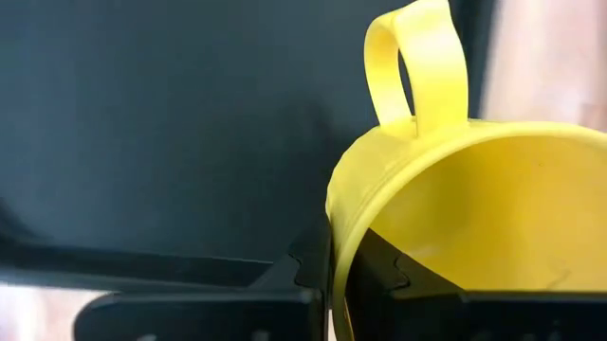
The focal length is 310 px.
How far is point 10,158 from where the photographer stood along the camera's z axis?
8.74 inches

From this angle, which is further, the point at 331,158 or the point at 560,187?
the point at 331,158

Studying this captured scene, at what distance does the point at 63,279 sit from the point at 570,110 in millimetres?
397

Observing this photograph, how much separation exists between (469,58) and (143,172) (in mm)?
253

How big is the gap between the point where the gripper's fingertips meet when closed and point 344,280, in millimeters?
34

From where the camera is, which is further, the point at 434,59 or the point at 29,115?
the point at 29,115

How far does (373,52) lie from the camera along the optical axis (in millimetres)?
127

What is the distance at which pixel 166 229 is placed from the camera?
0.23 metres

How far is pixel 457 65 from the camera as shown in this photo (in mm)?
89

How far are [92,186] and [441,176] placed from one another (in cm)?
23.6

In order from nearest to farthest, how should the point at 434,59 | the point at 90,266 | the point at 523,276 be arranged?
the point at 434,59
the point at 523,276
the point at 90,266

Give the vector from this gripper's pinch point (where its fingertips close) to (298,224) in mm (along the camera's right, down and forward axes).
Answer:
(-16, 19, 122)

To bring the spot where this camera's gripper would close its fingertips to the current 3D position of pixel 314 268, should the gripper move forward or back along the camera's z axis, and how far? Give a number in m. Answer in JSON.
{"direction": "back", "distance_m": 0.043}

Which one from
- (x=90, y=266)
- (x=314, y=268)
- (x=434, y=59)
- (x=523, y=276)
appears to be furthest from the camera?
(x=90, y=266)

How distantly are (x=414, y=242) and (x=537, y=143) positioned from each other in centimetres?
6.2

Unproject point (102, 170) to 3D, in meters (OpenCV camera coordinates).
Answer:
(-0.151, -0.003, 0.226)

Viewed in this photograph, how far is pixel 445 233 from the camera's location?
0.14 meters

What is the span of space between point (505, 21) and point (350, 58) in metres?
0.12

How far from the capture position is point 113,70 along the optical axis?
0.738ft

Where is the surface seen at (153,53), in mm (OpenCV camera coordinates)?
(-114, -89, 226)

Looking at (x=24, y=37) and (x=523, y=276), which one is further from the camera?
(x=24, y=37)

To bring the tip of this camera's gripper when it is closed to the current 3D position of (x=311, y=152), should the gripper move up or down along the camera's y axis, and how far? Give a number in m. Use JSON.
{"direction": "up", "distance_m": 0.035}

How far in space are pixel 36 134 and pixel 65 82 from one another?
0.04 m

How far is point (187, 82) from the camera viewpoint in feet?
0.75

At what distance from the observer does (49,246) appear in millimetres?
225

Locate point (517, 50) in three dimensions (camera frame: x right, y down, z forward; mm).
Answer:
(164, -95, 235)

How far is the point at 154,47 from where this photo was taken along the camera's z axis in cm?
22.6
